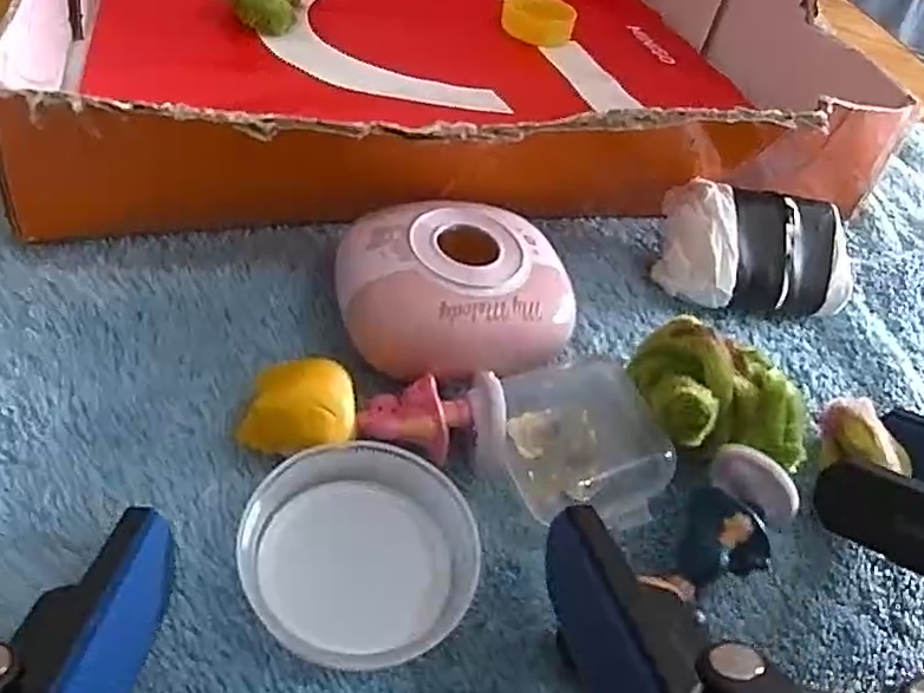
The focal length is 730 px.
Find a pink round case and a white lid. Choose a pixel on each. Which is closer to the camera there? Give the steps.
Pink round case: at (459, 289), depth ~ 14.2 cm
White lid: at (357, 583), depth ~ 11.9 cm
Depths: 11.9 < 14.2
Closer to the camera: white lid
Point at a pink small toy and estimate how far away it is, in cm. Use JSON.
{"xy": [411, 418], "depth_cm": 13.3}
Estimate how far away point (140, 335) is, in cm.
15.2
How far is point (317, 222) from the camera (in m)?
0.176
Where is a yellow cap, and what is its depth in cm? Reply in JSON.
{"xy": [535, 18], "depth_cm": 26.3}
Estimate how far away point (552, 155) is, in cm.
15.8
